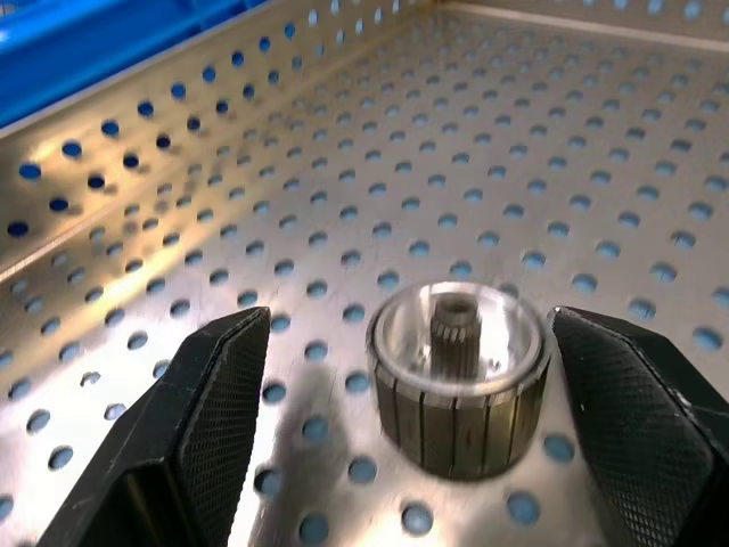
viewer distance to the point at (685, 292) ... 0.12 metres
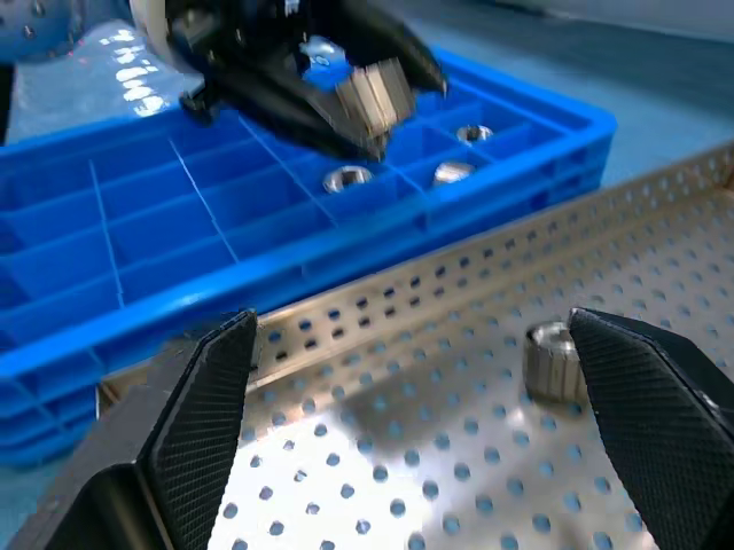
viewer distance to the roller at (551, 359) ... 0.19 metres
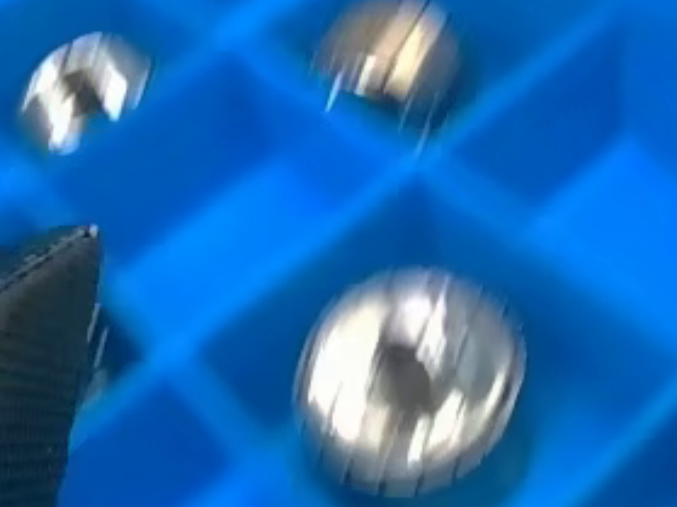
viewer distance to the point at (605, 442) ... 0.15 metres
